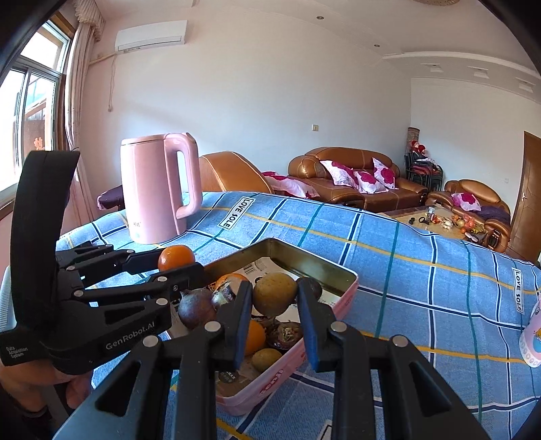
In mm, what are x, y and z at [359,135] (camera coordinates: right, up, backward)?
(1355, 1521, -2795)

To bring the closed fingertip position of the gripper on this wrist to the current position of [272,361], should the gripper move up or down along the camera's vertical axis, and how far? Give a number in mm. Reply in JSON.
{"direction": "down", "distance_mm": 73}

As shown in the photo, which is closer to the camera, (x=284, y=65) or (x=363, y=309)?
(x=363, y=309)

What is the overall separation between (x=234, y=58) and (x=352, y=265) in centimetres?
253.3

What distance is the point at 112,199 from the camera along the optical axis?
4.330ft

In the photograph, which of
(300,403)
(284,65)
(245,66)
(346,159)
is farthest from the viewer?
(346,159)

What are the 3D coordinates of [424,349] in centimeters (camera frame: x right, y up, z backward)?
(17.5, -13.4, -16.3)

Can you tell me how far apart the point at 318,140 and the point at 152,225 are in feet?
8.787

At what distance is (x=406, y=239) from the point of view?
0.997 ft

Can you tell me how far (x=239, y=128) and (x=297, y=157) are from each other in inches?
32.02

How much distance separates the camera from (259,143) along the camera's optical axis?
2290 mm

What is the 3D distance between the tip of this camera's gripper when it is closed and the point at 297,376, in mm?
105

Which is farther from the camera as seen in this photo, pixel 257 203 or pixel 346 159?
pixel 346 159

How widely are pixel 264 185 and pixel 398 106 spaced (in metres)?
3.722

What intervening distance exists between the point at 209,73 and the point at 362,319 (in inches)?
98.38

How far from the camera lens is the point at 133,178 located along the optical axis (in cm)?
32.5

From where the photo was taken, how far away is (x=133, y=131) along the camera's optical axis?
1640 mm

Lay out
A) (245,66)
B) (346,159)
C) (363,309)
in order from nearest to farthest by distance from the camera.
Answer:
(363,309) < (245,66) < (346,159)

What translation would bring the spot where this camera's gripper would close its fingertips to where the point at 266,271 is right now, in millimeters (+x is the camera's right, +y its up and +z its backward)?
(-10, -20, -178)

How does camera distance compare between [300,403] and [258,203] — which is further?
[258,203]

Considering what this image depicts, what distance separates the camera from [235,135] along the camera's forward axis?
213.8 cm

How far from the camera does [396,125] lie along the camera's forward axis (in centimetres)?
301.7

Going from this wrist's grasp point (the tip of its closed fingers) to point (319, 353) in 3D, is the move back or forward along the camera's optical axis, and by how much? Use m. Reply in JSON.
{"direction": "back", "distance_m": 0.065}

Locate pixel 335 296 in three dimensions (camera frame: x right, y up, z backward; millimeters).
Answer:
(82, -82, -254)

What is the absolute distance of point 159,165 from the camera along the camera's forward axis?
1.091 ft

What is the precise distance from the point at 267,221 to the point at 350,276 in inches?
8.16

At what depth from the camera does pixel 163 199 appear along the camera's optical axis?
0.361m
